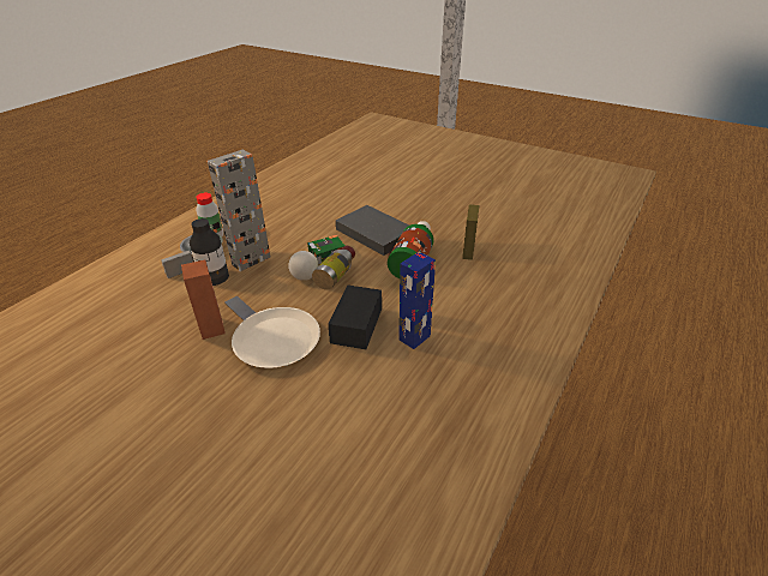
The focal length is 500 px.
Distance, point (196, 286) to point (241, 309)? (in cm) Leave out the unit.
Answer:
13.3
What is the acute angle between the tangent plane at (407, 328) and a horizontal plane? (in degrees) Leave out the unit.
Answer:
90
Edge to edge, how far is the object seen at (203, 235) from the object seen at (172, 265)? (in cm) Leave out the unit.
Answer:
2.6
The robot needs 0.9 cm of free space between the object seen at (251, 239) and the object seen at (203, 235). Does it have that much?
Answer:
yes
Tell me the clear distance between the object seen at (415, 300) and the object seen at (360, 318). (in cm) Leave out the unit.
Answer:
4.7
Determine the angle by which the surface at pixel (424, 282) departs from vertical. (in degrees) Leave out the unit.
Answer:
0
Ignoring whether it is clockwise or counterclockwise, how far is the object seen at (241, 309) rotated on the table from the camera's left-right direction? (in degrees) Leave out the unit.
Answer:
47
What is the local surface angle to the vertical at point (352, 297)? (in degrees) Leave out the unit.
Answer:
90
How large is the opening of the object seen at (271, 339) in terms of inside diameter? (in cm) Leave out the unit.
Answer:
13.9
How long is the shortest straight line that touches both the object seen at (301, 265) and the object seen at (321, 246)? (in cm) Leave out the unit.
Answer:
1.8
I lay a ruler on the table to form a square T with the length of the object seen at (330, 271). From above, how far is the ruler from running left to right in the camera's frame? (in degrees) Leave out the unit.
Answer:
26
